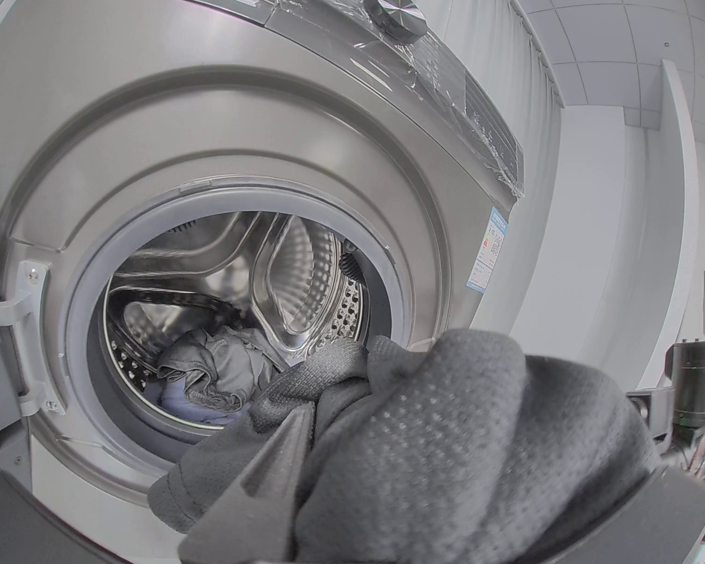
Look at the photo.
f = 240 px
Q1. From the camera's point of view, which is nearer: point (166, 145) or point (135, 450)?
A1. Point (166, 145).

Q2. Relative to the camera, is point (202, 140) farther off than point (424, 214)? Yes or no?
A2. No.

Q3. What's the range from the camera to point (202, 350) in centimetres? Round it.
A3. 32 cm.

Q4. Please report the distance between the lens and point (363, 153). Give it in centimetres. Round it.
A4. 18 cm.

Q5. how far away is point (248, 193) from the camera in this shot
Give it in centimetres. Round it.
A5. 14 cm.

